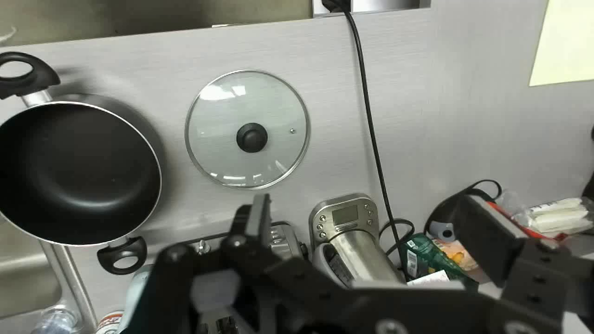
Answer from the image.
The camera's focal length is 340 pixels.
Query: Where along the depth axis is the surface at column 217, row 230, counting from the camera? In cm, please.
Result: I'd say 74.1 centimetres.
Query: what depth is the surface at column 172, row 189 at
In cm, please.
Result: Estimated at 67.8 centimetres.
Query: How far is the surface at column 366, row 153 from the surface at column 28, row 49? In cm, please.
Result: Estimated: 63.7 centimetres.
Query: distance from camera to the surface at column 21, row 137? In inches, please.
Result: Around 22.0 inches.
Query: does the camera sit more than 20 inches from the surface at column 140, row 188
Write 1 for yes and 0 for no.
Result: 1
